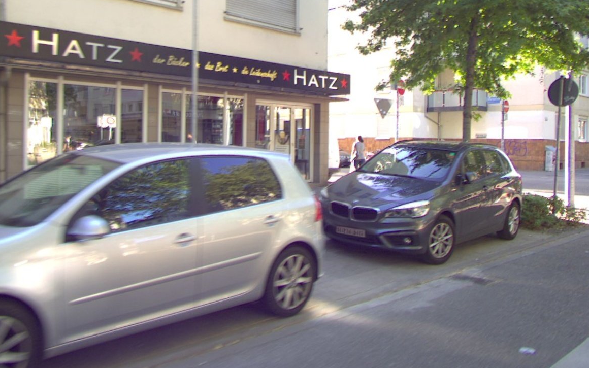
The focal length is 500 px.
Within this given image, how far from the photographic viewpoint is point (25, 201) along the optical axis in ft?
11.5

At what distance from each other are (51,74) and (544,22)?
10.8 metres

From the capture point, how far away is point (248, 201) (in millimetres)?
4284

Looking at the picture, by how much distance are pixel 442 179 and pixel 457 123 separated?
26341mm

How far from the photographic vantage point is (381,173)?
7.47m

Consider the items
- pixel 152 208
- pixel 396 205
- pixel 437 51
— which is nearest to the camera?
pixel 152 208

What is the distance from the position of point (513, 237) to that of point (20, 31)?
9325 mm

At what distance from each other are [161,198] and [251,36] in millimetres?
9574

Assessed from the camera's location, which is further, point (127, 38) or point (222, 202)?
point (127, 38)

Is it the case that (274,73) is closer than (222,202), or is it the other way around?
(222,202)

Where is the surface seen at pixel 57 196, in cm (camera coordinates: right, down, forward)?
(-173, 9, 353)

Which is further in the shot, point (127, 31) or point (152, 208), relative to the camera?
point (127, 31)

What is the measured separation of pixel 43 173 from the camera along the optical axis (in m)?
4.13

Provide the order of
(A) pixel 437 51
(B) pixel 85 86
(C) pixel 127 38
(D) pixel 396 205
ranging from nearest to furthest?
(D) pixel 396 205 → (C) pixel 127 38 → (B) pixel 85 86 → (A) pixel 437 51

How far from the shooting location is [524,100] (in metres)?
29.2

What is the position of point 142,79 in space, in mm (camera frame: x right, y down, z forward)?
(-3364, -2212, 10742)

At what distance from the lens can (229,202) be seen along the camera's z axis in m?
4.94

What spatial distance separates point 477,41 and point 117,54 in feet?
26.1

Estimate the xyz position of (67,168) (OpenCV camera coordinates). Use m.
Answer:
(-1.68, -0.11, 3.56)

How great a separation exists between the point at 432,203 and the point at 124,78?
7.12m

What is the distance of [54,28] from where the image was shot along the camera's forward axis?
9.01m

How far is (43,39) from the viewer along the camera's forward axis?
29.2 feet

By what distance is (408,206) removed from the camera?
657cm
